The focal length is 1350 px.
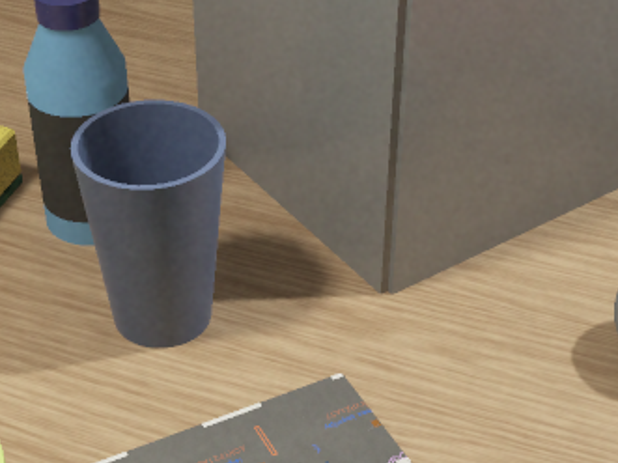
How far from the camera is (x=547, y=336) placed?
642 millimetres

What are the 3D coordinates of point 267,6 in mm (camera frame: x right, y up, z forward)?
(-20, 108, 655)

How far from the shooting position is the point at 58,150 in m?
0.656

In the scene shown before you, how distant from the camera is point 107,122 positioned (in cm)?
60.8

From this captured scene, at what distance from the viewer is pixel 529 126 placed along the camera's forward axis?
2.154ft

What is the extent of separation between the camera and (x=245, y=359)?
0.628m

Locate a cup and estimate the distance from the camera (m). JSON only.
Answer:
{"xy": [154, 223], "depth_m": 0.575}

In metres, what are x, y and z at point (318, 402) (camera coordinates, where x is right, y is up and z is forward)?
(0.004, -0.074, 0.584)

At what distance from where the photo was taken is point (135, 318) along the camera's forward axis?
621mm

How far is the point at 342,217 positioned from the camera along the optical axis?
66.8 cm

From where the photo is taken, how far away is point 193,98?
800 millimetres
